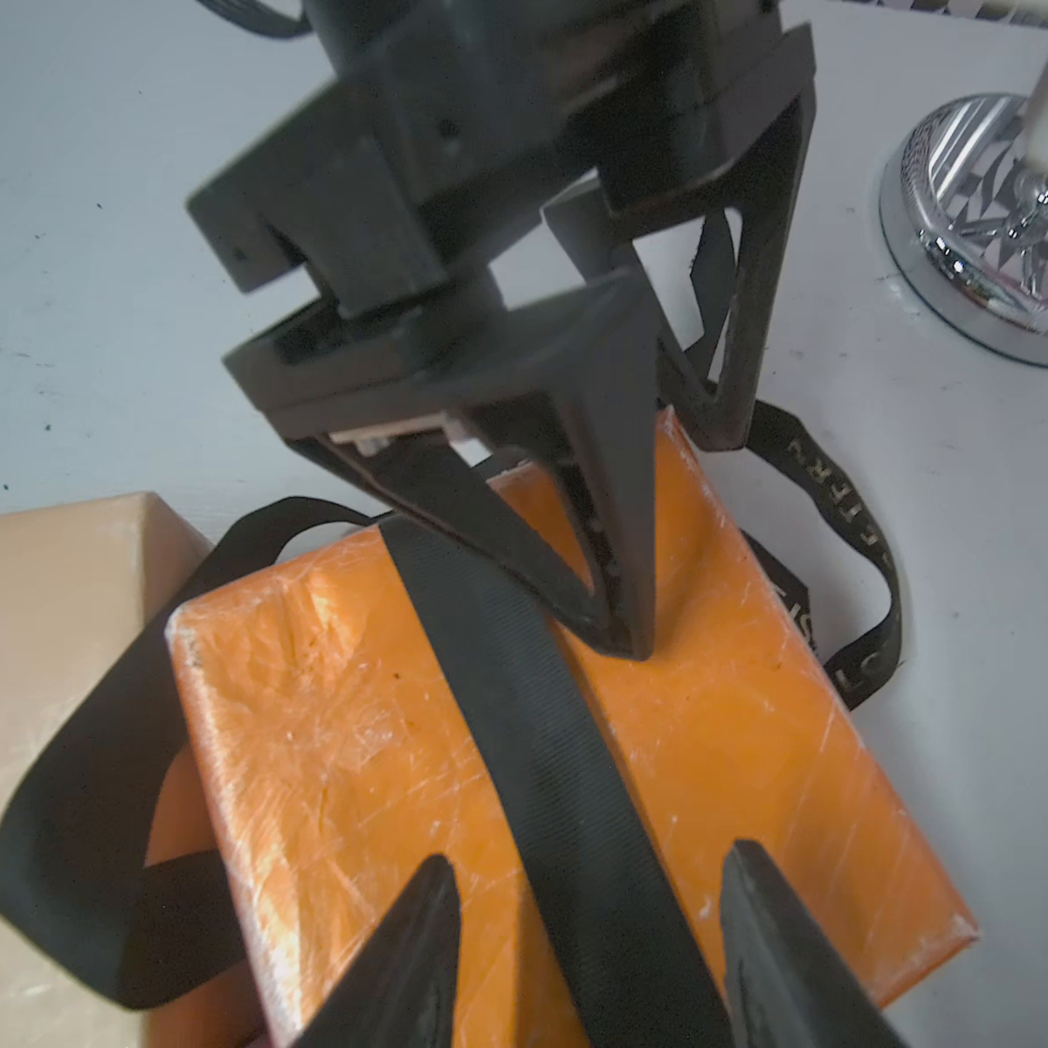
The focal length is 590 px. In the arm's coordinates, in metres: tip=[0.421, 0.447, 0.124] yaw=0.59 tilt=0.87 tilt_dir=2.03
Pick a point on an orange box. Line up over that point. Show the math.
Orange box: at (345, 776)
Going straight down, the gripper lands at: (521, 859)
Error right in the picture ≈ -0.036 m
Error up in the picture ≈ 0.013 m
Picture right, in the arm's axes = (cos(yaw), sin(yaw)) = (cos(0.59), sin(0.59)) = (0.831, 0.556)
Picture up, in the arm's axes = (-sin(yaw), cos(yaw)) = (-0.556, 0.831)
Move = error right × picture right + error up × picture up = -0.036 × (0.831, 0.556) + 0.013 × (-0.556, 0.831) = (-0.037, -0.009) m
New position = tip + move = (0.421, 0.447) + (-0.037, -0.009) = (0.384, 0.438) m
Length of the move = √((-0.037)² + (-0.009)²) = 0.038 m
Lined up before moving (within 0.02 m)? 0.038 ≥ 0.02, so no
